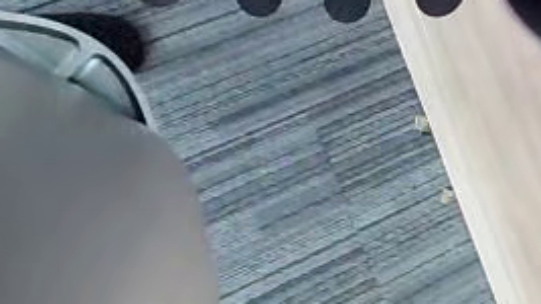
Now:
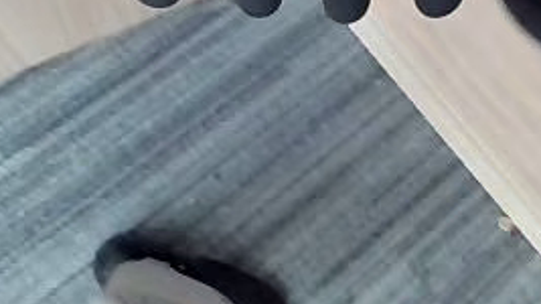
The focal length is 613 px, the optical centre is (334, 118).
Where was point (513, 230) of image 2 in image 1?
[426, 130]
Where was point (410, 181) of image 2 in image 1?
[343, 50]
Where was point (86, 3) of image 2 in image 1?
out of view
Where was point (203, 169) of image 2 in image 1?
out of view
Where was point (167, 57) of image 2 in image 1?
out of view
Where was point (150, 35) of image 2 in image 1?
out of view
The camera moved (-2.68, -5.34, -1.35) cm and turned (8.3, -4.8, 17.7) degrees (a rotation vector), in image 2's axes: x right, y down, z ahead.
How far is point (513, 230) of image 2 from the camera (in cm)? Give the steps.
In image 1: (426, 130)
Lens distortion: small
Corrected for the turn = (426, 130) rotated by (-8.3, 4.8, -17.7) degrees = (493, 182)
Shift in y = 182 - 230 = -48 px
Pixels from centre = 182 - 118 = 64 px
Depth = (focal length × move down - pixels from centre × move ahead) / shift = (613 × (-5.34) - 64 × (-1.35)) / (-48) = (-3273.42 - (-86.4)) / (-48) = -3187.02 / (-48) = 66.4 cm
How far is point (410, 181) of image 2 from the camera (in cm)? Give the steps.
In image 1: (343, 50)
Lens distortion: small
Corrected for the turn = (343, 50) rotated by (-8.3, 4.8, -17.7) degrees = (386, 130)
Shift in y = 130 - 181 = -51 px
Pixels from centre = 130 - 118 = 12 px
Depth = (focal length × move down - pixels from centre × move ahead) / shift = (613 × (-5.34) - 12 × (-1.35)) / (-51) = (-3273.42 - (-16.2)) / (-51) = -3257.22 / (-51) = 63.9 cm
